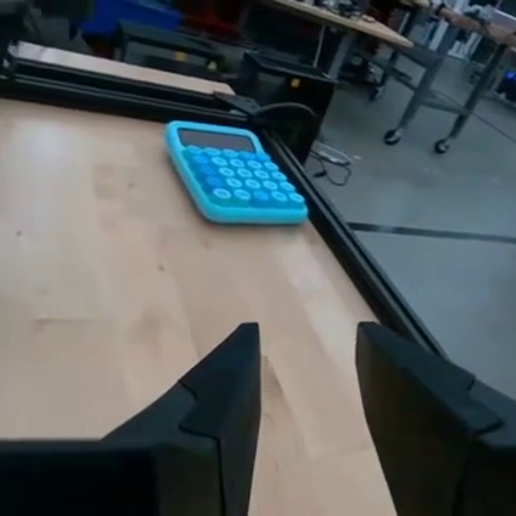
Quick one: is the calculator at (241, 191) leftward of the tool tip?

Yep

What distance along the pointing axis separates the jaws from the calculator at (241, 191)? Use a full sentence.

Along where the gripper points, the separation between its tips and the calculator at (241, 191) is 31.4 centimeters.

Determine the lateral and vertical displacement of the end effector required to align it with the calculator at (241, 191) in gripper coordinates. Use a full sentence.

The alignment correction needed for the calculator at (241, 191) in the gripper's frame is 2.9 centimeters to the left and 3.3 centimeters down.

